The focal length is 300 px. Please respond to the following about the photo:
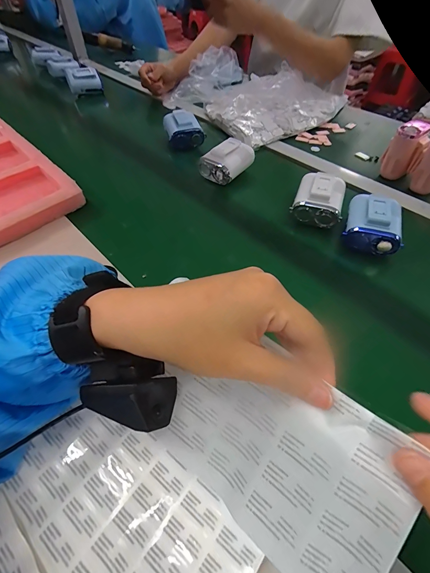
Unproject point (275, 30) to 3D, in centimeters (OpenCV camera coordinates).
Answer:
(15.9, -67.8, 75.9)

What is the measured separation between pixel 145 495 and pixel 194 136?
0.593 meters

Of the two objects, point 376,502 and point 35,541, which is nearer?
point 376,502

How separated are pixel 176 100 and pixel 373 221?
63.3cm

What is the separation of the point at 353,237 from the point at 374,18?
75.4 centimetres

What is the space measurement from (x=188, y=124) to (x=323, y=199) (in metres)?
0.334

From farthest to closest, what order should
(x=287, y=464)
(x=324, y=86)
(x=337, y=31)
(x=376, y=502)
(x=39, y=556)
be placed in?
(x=324, y=86)
(x=337, y=31)
(x=39, y=556)
(x=287, y=464)
(x=376, y=502)

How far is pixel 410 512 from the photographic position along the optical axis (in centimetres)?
13.3

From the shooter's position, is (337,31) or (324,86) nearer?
(337,31)

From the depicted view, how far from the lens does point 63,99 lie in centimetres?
99.0

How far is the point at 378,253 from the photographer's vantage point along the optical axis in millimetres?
397

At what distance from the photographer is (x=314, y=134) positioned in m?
0.668

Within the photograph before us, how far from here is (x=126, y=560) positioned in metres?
0.210

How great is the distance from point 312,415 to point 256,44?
1.222 meters

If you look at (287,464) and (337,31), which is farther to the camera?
(337,31)

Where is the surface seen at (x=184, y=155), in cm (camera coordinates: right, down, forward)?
(-6.5, -28.3, 63.4)

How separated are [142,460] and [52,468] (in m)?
0.070

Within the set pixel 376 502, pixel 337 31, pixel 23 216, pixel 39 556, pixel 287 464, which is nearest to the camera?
pixel 376 502

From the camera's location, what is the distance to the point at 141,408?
6.72 inches

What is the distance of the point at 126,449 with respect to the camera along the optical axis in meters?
0.250

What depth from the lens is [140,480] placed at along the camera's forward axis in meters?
0.237

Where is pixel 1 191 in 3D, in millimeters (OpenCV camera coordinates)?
(-319, -143, 449)

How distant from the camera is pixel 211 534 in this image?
216 mm
